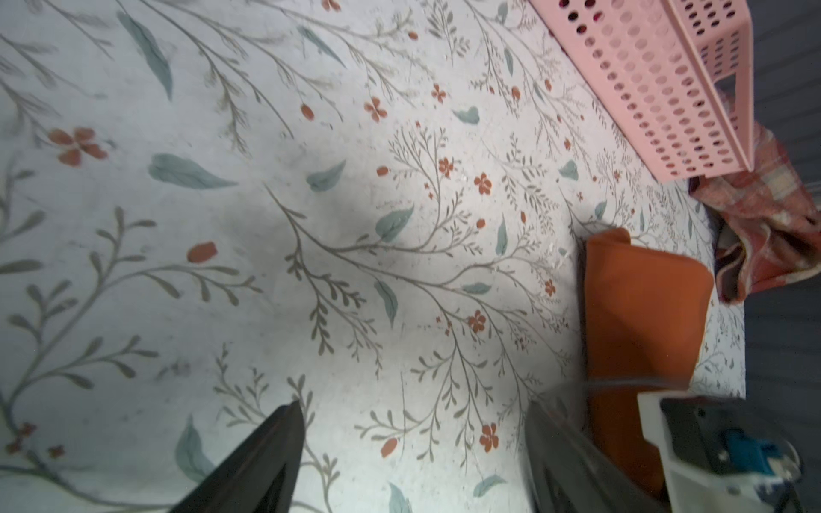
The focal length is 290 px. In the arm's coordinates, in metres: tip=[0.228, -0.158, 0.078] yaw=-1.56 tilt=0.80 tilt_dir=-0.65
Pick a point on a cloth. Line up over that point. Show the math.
Cloth: at (648, 289)
Spot straight below the gripper: (342, 375)
Offset right in the picture ≈ 0.238 m
Offset up in the picture ≈ 0.043 m
Picture right, in the arm's axes = (cos(yaw), sin(yaw)) = (cos(-1.56), sin(-1.56)) = (0.011, -1.000)
Picture up, in the arm's axes = (-sin(yaw), cos(yaw)) = (1.000, 0.011)
Move = offset right · picture right + offset up · picture up = 0.238 · (0.011, -1.000) + 0.043 · (1.000, 0.011) = (0.046, -0.238) m
Goal = tip + move = (0.228, -0.158) + (0.046, -0.238) = (0.274, -0.396) m
Length of the move = √(0.046² + (-0.238)²) = 0.242 m
Lined up before moving (within 0.02 m)? 0.242 ≥ 0.02, so no
